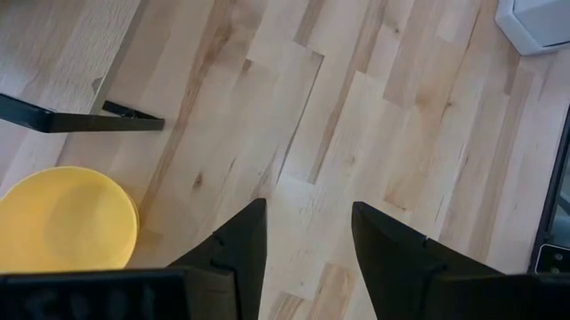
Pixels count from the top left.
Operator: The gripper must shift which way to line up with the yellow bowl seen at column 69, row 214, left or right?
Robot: Left
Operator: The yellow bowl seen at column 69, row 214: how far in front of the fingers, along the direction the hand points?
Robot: 6.4 in
